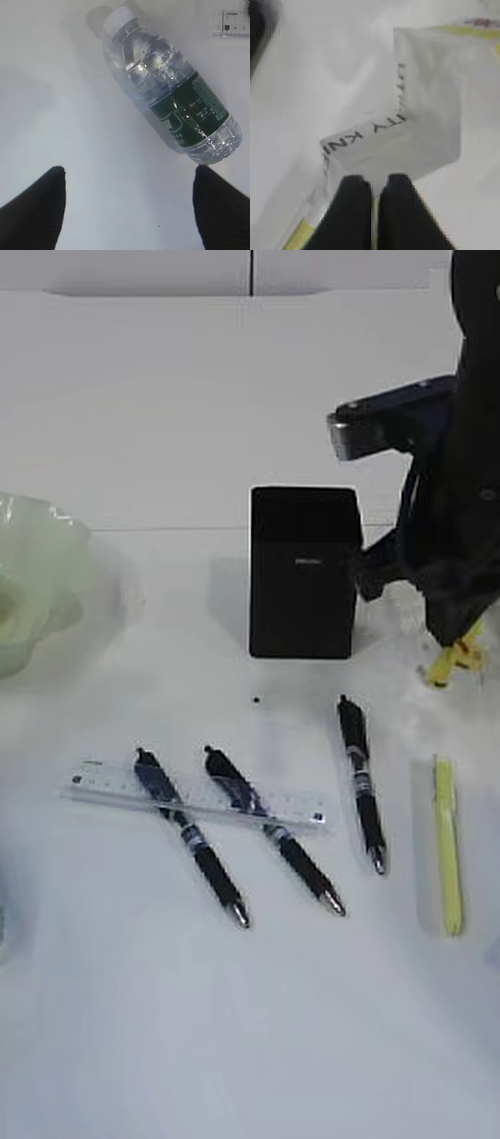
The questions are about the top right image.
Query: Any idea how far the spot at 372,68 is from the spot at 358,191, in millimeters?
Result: approximately 98 mm
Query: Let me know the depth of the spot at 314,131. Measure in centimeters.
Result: approximately 20.5 cm
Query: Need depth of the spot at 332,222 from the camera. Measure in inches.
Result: approximately 3.8 in
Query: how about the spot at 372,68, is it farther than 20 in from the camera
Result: nope
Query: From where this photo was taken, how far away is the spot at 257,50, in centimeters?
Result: approximately 19.5 cm
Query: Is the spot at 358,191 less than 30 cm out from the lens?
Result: yep
